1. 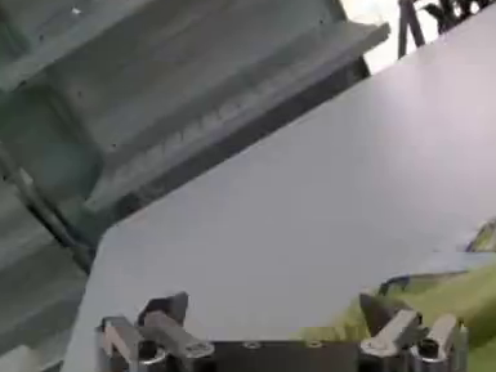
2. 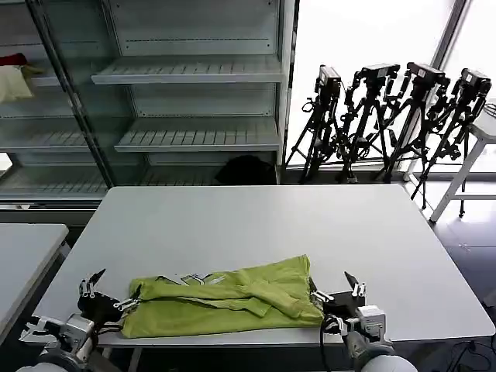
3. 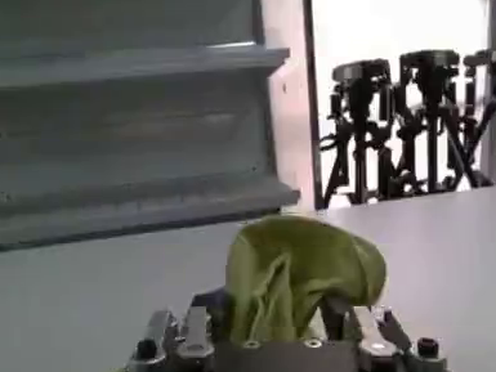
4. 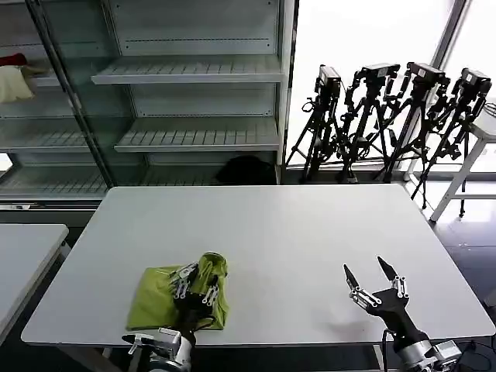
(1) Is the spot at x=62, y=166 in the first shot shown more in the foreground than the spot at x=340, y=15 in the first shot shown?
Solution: Yes
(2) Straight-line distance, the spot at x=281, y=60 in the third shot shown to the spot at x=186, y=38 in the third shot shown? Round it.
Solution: Approx. 45 cm
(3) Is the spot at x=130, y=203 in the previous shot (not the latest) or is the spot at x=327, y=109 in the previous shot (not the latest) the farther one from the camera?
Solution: The spot at x=327, y=109 in the previous shot (not the latest)
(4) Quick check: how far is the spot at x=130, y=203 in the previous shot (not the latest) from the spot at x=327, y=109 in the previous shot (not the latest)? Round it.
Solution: Approx. 75 cm
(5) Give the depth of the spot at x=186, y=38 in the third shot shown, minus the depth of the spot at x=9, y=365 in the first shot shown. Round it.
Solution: 91 cm
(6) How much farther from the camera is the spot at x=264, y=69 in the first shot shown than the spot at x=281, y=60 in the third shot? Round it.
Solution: 22 cm
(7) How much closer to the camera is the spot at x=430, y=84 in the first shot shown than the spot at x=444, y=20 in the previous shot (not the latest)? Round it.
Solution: 121 cm
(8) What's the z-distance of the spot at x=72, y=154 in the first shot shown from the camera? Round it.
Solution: Approx. 126 cm
